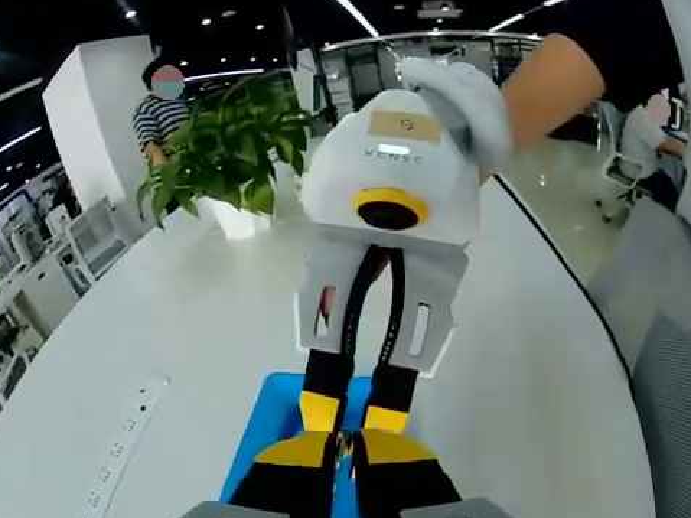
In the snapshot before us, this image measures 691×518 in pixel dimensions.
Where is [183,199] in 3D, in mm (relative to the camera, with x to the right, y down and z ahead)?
(-333, -131, 565)

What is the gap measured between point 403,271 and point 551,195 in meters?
3.055

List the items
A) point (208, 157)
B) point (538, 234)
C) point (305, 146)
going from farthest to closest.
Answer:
point (305, 146) → point (208, 157) → point (538, 234)

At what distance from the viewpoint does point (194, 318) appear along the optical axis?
1.490ft

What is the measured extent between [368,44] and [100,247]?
5.683 meters

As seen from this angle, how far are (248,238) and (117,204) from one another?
2.729 metres

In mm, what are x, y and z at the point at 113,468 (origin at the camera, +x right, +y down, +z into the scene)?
(-290, 246, 225)

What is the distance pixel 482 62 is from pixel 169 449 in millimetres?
6759

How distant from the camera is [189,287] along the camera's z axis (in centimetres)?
54.3

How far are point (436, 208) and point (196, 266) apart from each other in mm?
623

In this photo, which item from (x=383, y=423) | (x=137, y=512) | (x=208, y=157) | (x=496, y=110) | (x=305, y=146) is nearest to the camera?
(x=496, y=110)

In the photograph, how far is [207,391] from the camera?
321 mm

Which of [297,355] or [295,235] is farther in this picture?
[295,235]

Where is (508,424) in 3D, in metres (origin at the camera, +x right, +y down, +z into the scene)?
(0.151, 0.147, 0.219)

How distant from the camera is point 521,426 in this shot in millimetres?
214

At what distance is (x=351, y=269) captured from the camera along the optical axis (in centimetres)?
15.6

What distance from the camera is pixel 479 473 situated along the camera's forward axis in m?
0.189

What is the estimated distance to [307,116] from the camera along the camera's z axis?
2.003 ft

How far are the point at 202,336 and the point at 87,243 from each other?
2.158 metres

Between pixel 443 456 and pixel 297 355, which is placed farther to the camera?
pixel 297 355

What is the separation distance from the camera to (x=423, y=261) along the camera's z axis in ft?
0.495

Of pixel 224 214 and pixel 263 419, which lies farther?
pixel 224 214

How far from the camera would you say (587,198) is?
227.0 cm
